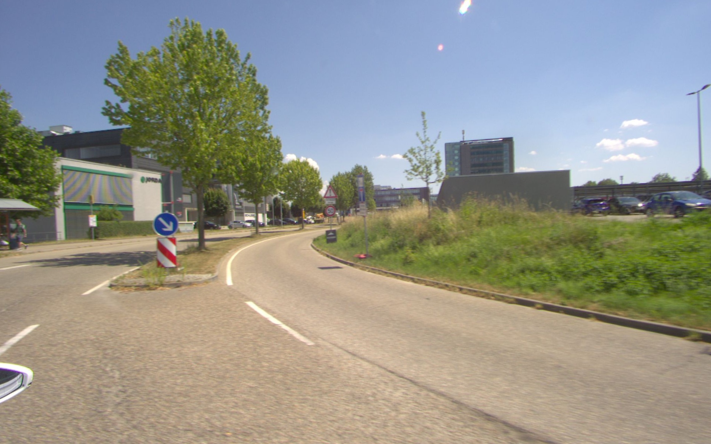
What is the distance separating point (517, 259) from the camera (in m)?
8.48

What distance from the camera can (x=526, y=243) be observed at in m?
9.17

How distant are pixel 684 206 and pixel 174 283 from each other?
24.0 m

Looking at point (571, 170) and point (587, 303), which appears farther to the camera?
point (571, 170)

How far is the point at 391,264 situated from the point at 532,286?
482 centimetres

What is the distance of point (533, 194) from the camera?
16626 millimetres

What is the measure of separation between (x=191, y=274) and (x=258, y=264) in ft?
13.3

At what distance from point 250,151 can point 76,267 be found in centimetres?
2093

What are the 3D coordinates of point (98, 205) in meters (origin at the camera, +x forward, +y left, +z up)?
(35.13, 24.65, 1.53)

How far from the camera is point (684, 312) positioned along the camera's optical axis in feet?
16.6

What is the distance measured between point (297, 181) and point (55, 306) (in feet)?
121

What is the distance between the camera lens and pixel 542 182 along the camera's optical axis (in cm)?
1652

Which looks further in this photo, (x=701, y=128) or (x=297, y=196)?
(x=297, y=196)

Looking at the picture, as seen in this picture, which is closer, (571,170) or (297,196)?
(571,170)

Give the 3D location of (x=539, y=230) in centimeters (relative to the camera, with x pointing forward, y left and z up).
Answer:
(1032, -519, -23)

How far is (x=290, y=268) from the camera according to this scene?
12357mm

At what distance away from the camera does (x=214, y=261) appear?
13.1 meters

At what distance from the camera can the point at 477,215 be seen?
13032 millimetres

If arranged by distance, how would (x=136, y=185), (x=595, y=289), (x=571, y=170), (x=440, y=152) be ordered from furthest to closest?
(x=136, y=185), (x=571, y=170), (x=440, y=152), (x=595, y=289)

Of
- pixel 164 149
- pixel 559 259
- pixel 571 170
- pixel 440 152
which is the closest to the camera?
pixel 559 259

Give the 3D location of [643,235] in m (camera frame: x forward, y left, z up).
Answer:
(8.12, -6.40, -0.29)

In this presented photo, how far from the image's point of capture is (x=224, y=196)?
47773mm

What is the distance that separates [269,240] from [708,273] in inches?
1051
